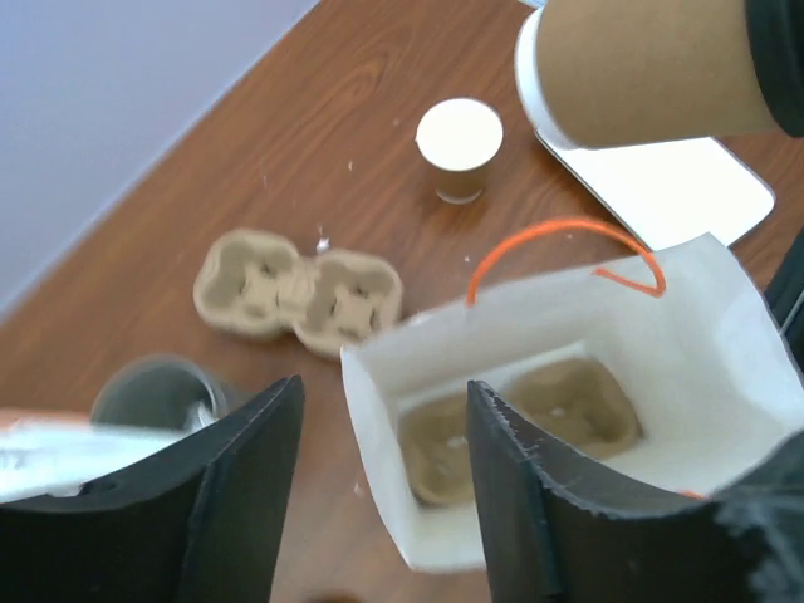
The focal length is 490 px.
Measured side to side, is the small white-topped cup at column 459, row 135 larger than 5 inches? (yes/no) no
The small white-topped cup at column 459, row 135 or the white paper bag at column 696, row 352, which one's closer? the white paper bag
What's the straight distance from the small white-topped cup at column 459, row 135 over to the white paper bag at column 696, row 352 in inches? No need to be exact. roughly 13 inches
